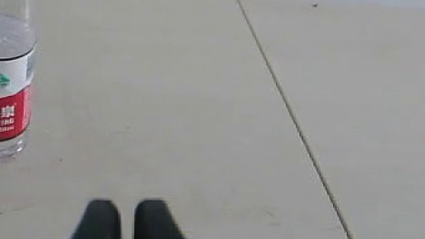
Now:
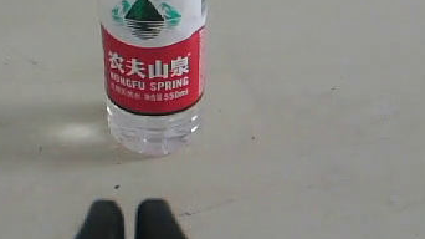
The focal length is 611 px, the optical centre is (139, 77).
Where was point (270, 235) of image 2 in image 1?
[51, 233]
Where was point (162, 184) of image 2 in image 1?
out of view
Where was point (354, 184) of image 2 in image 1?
[117, 202]
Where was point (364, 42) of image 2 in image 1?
[162, 92]
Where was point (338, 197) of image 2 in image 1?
hidden
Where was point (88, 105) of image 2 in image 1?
out of view
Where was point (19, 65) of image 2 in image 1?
out of view
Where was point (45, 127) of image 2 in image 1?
out of view
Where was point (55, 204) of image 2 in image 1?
out of view
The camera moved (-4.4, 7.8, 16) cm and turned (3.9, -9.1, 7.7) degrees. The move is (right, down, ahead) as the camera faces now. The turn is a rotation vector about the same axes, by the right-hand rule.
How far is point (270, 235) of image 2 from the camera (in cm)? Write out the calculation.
Match in image 1: (51, 233)
Lens distortion: small
Without the rotation = (51, 233) rotated by (-3.9, 9.1, -7.7) degrees = (172, 281)
Shift in x = 172 − 270 = -98 px
Pixels from centre = 172 − 139 = 33 px
Depth = (focal length × move right − pixels from centre × move ahead) ÷ shift = (611 × (-4.4) − 33 × 16) ÷ (-98) = (-2688.4 − 528) ÷ (-98) = -3216.4 ÷ (-98) = 32.8 cm
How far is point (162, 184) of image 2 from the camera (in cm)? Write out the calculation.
Match in image 1: out of view, so can't triangulate
Depth ≈ 37.1 cm
